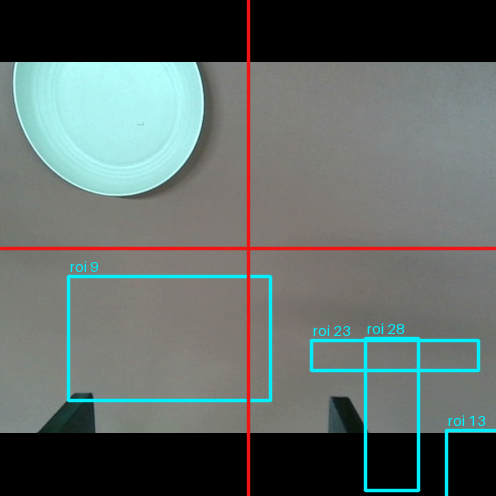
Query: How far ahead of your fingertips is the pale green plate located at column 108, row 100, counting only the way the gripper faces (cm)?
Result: 35.3 centimeters.
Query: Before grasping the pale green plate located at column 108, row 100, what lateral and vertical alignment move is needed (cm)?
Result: Left by 15.0 centimeters, up by 21.6 centimeters.
